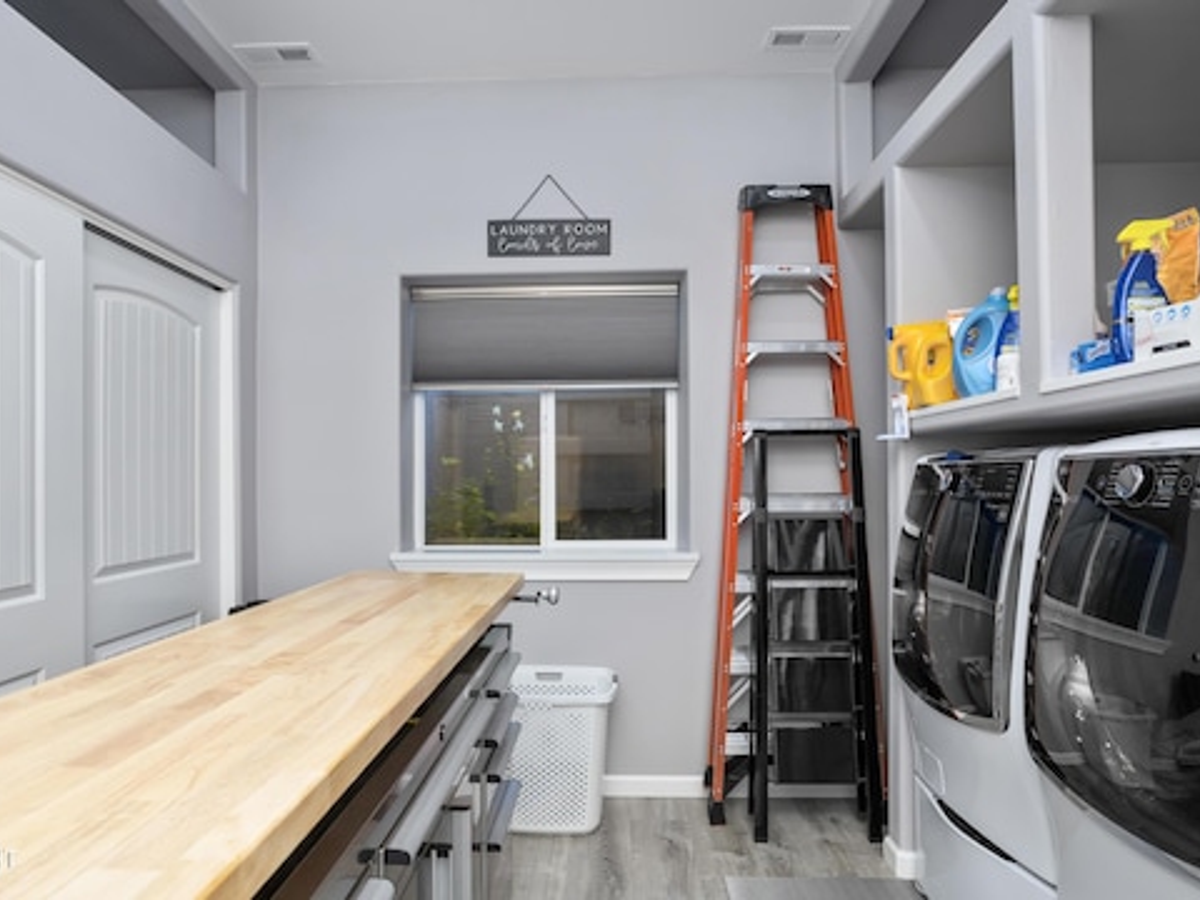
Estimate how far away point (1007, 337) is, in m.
1.797
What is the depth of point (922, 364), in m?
2.152
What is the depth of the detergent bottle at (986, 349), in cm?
189.7
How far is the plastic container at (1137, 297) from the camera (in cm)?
138.4
